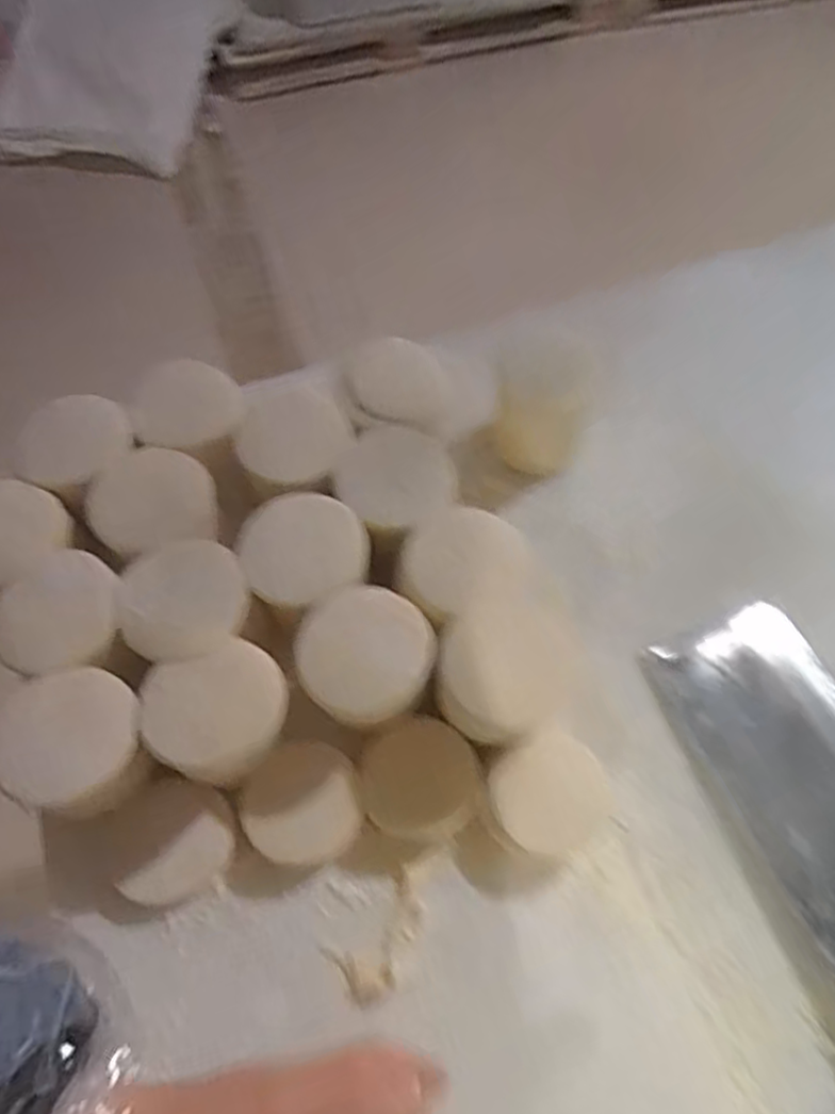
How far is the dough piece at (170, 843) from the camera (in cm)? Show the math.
Edge pixels: (104, 840), (236, 840)
Real size ≈ 7.3 cm
Size in pixels = 236 - 104 = 132 px
Focal length ≈ 720 px
Depth = focal length · real size / size in pixels = 720 · 7.3 / 132 = 39.8 cm
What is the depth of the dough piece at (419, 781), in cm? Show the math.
Edge pixels: (419, 716), (419, 845)
Real size ≈ 7.2 cm
Size in pixels = 845 - 716 = 129 px
Depth = focal length · real size / size in pixels = 720 · 7.2 / 129 = 40.2 cm
